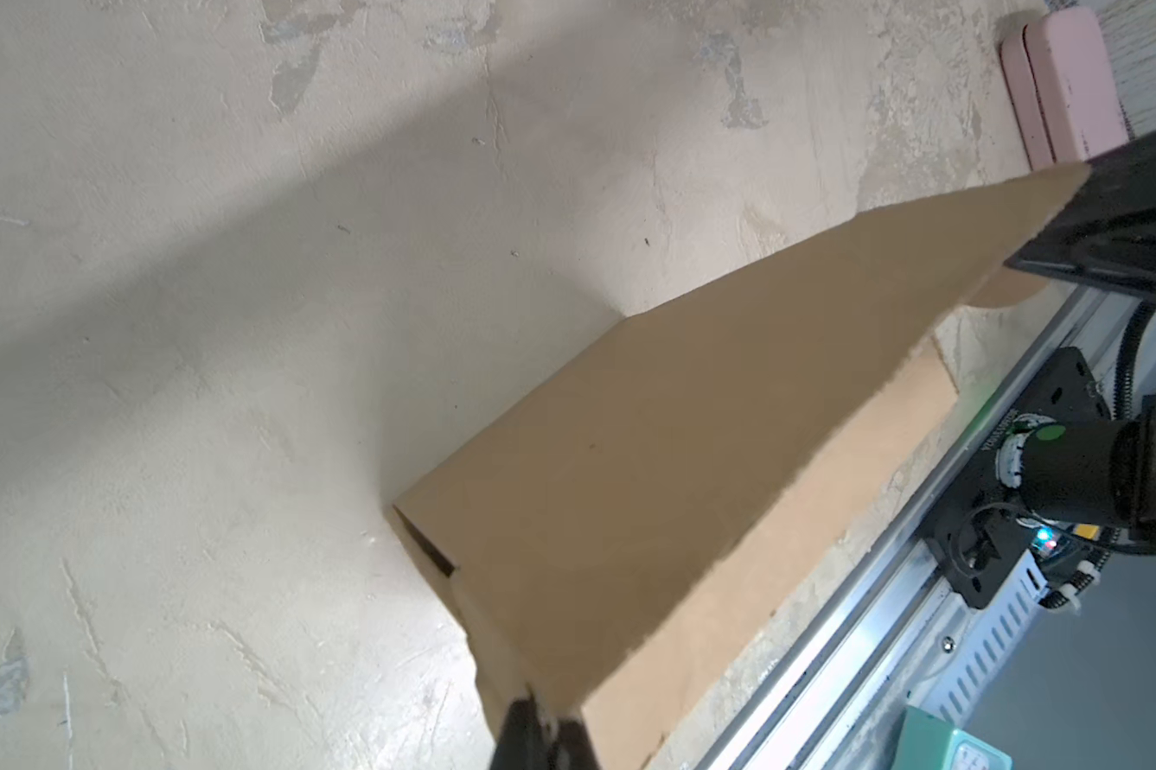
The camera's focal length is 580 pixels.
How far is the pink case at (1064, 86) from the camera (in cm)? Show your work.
Actual size ≈ 7.4 cm
Edges: (1011, 102), (1113, 73)
Apparent size = √((1113 − 1011)² + (102 − 73)²) = 106 px
Depth = focal length × actual size ÷ apparent size = 580 × 7.4 ÷ 106 = 40.5 cm
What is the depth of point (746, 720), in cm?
32.7
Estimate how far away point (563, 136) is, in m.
0.30
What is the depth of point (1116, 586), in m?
0.45
